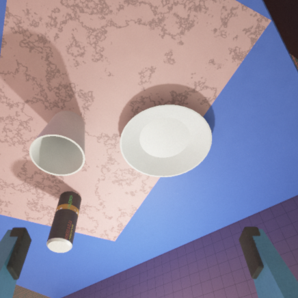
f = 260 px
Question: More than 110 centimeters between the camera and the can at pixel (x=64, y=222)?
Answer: no

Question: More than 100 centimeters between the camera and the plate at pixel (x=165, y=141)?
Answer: no

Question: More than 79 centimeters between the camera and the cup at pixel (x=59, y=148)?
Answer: no

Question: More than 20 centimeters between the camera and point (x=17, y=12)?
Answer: yes

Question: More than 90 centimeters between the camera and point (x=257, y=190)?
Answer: no

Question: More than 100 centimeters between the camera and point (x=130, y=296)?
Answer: no

